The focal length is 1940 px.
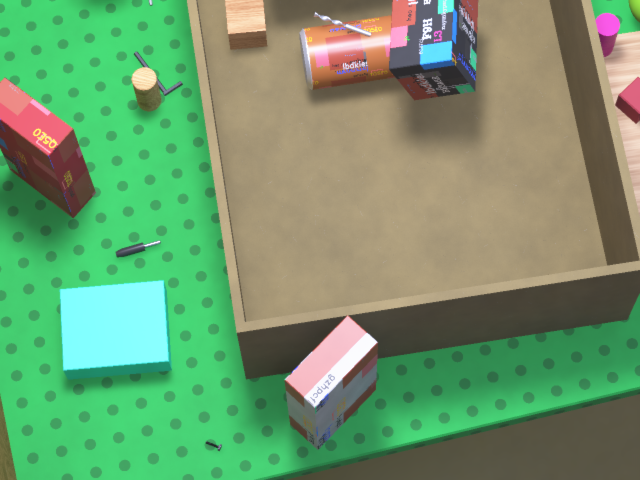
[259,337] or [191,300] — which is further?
[191,300]

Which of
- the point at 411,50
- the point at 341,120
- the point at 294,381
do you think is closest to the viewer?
the point at 294,381

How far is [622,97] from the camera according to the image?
2063 millimetres

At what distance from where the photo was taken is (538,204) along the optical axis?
2055 millimetres

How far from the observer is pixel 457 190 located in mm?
2062

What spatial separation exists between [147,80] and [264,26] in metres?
0.141

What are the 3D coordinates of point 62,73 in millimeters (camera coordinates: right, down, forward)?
(-280, -181, 2117)

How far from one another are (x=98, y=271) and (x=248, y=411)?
0.220m

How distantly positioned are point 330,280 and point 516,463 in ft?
3.024

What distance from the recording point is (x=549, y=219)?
2.050 meters

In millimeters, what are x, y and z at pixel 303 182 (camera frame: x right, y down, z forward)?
(-18, -61, 2068)

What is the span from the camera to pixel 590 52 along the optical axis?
6.376 feet

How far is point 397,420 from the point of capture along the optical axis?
6.509ft

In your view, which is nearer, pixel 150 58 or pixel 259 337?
pixel 259 337

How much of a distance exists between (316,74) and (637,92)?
1.120 ft

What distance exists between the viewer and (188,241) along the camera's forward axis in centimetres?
205.1

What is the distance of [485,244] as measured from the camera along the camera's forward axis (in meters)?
2.041
